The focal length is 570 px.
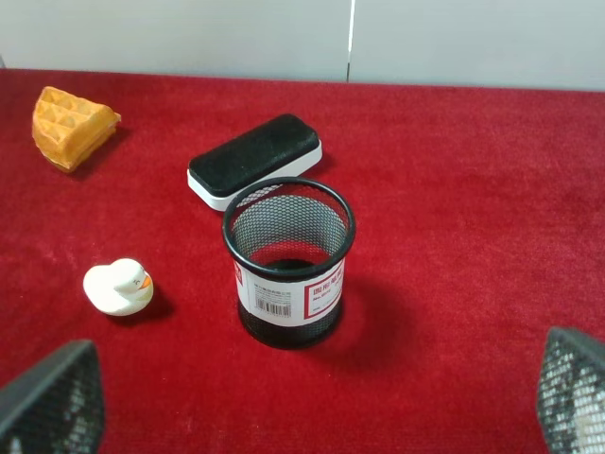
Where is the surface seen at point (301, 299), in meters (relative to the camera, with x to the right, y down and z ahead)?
(0.000, 0.046, 0.380)

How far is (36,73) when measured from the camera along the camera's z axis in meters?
0.671

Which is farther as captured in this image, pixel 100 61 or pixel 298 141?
pixel 100 61

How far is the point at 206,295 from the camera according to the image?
1.502 feet

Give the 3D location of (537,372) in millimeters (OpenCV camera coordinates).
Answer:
(170, 102, 414)

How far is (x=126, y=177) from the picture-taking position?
1.808ft

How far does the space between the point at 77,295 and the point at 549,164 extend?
452 millimetres

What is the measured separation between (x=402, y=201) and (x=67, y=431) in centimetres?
44.6

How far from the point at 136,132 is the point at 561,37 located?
465mm

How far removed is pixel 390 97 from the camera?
25.21 inches

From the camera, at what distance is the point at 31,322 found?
0.442 m

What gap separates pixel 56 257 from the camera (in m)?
0.484

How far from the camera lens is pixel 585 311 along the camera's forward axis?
449mm

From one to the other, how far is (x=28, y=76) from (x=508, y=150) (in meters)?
0.542

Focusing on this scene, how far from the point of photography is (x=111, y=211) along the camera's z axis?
52.1cm

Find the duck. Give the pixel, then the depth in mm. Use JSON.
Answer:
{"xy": [118, 287], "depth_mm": 423}

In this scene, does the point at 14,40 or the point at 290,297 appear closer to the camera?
the point at 290,297

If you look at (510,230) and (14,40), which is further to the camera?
(14,40)
